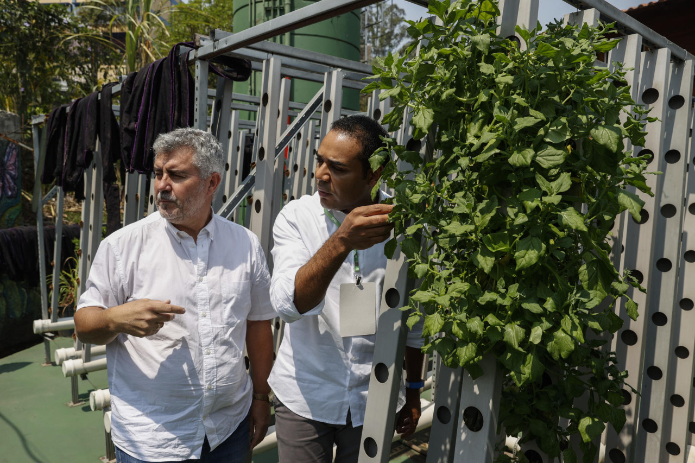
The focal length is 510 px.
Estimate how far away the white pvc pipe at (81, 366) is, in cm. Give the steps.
Opposite edges: (62, 369), (106, 360)
True span ≈ 35.7 cm
Apparent span = sqrt((106 - 62)^2 + (369 - 360)^2) = 45 px
Depth = focal length * true span / apparent span = 510 * 35.7 / 45 = 404.6 cm
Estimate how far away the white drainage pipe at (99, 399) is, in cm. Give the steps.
Opposite edges: (99, 389), (99, 410)
True span ≈ 12.4 cm
Apparent span = 410 - 389 = 21 px
Depth = focal length * true span / apparent span = 510 * 12.4 / 21 = 301.1 cm
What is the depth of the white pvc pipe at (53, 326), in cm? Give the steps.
Opposite edges: (33, 327), (74, 322)
True span ≈ 40.8 cm
Apparent span = sqrt((74 - 33)^2 + (327 - 322)^2) = 41 px
Depth = focal length * true span / apparent span = 510 * 40.8 / 41 = 507.5 cm
